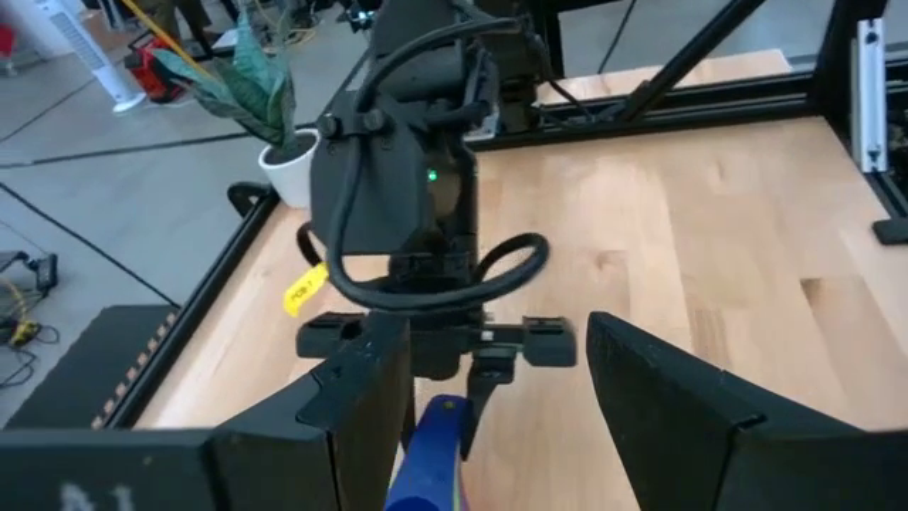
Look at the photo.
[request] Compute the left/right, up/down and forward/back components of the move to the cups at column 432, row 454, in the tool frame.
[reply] Left: 0.028 meters / down: 0.173 meters / forward: 0.148 meters.
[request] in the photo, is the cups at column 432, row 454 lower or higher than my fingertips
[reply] Lower.
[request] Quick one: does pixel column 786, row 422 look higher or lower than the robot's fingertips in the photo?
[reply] Lower.
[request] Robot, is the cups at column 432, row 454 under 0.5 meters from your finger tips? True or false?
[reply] True.
